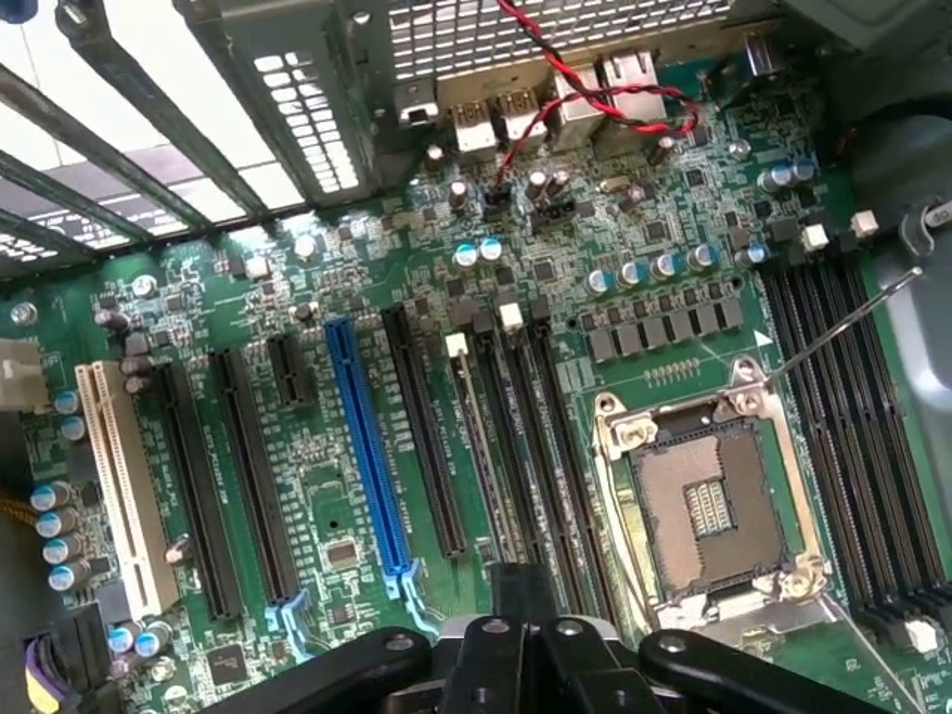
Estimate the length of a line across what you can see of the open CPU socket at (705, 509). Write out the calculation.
True span ≈ 7.9 cm
Opposite edges: (609, 534), (805, 485)
Span in the image = √((805 − 609)² + (534 − 485)²) = 202 px
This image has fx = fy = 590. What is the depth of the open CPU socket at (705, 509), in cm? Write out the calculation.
Distance from the camera = focal length × true span ÷ span in the image = 590 × 7.9 ÷ 202 = 23.1 cm
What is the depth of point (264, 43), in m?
0.116
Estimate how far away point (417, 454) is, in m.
0.203
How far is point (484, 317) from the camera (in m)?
0.198
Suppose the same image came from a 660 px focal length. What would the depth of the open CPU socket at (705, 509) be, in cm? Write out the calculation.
Distance from the camera = focal length × true span ÷ span in the image = 660 × 7.9 ÷ 202 = 25.8 cm
